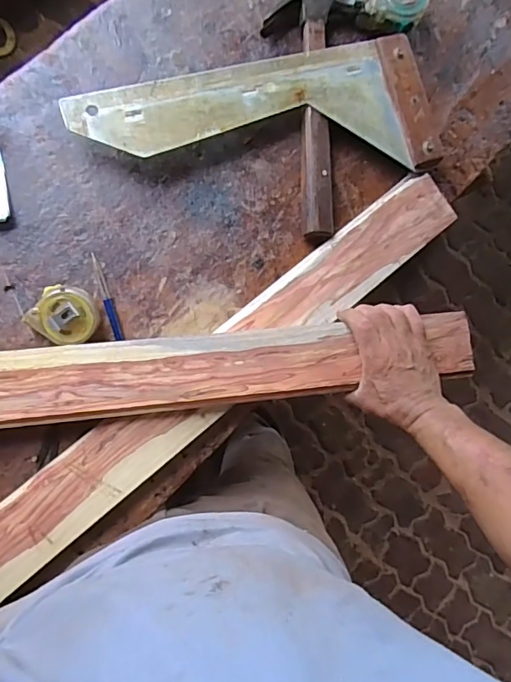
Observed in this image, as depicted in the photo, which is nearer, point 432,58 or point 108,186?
point 108,186

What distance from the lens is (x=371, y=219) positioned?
0.617 meters

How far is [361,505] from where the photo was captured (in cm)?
138.2

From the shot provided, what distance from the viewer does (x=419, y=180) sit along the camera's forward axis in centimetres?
62.9

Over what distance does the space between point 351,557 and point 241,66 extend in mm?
1230

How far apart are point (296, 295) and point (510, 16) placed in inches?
19.81

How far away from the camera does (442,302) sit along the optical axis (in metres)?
1.421

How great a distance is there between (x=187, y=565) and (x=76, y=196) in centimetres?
42.6

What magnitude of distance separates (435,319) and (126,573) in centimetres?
43.8

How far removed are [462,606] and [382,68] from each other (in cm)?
143.8

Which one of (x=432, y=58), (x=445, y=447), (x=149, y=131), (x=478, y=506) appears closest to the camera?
(x=478, y=506)

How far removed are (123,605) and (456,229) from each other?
1.383 m

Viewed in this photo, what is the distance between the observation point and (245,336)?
561 millimetres

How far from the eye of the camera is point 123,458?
55.0 centimetres

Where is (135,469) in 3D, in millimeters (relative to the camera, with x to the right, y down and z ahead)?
(-134, 143, 553)

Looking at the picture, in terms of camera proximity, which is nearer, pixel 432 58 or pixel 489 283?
pixel 432 58

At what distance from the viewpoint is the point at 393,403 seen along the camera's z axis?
0.538 m

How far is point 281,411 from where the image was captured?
1.357 meters

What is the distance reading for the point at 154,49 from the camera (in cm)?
60.2

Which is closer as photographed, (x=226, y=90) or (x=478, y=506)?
(x=478, y=506)

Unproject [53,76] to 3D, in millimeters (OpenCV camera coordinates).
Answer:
(-238, -310, 580)

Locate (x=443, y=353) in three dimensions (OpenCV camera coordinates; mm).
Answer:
(226, 15, 594)

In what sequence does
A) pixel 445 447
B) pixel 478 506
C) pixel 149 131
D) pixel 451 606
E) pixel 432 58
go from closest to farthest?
1. pixel 478 506
2. pixel 445 447
3. pixel 149 131
4. pixel 432 58
5. pixel 451 606
